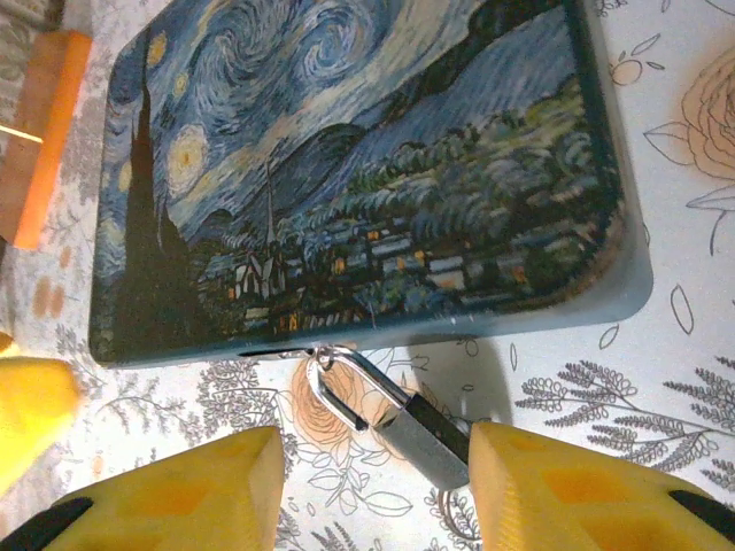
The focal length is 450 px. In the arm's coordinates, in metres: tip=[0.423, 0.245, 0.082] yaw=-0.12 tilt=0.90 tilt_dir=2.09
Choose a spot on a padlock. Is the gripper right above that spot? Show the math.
Padlock: at (396, 419)
Going straight down, the gripper lands at: (463, 429)
Gap right in the picture ≈ -0.016 m
Gap up in the picture ≈ 0.003 m
Picture right, in the arm's axes = (cos(yaw), sin(yaw)) = (cos(-0.12), sin(-0.12)) = (0.993, -0.120)
Picture up, in the arm's axes = (-sin(yaw), cos(yaw)) = (0.120, 0.993)
Move = gap right × picture right + gap up × picture up = -0.016 × (0.993, -0.120) + 0.003 × (0.120, 0.993) = (-0.016, 0.005) m
New position = tip + move = (0.423, 0.245) + (-0.016, 0.005) = (0.407, 0.250) m
Distance to move = √((-0.016)² + 0.005²) = 0.017 m
Lined up (within 0.02 m)? 0.017 < 0.02, so yes
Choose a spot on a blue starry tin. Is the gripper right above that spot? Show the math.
Blue starry tin: at (346, 149)
Going straight down, the gripper lands at: (463, 429)
Gap right in the picture ≈ 0.003 m
Gap up in the picture ≈ 0.063 m
Picture right, in the arm's axes = (cos(yaw), sin(yaw)) = (cos(-0.12), sin(-0.12)) = (0.993, -0.120)
Picture up, in the arm's axes = (-sin(yaw), cos(yaw)) = (0.120, 0.993)
Move = gap right × picture right + gap up × picture up = 0.003 × (0.993, -0.120) + 0.063 × (0.120, 0.993) = (0.011, 0.062) m
New position = tip + move = (0.423, 0.245) + (0.011, 0.062) = (0.434, 0.307) m
Distance to move = √(0.011² + 0.062²) = 0.063 m
Lined up (within 0.02 m)? 0.063 ≥ 0.02, so no
